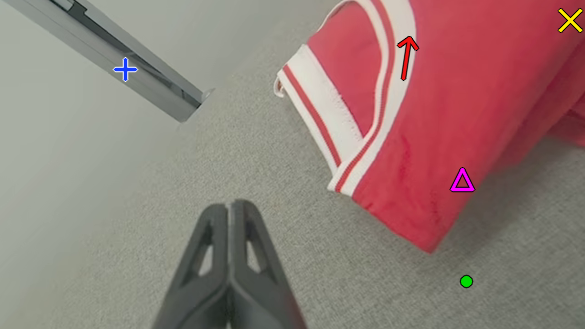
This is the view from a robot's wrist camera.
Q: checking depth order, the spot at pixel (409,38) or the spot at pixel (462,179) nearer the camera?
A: The spot at pixel (462,179)
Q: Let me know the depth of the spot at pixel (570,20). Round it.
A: Approx. 16 centimeters
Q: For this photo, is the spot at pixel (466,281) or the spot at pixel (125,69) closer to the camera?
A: The spot at pixel (466,281)
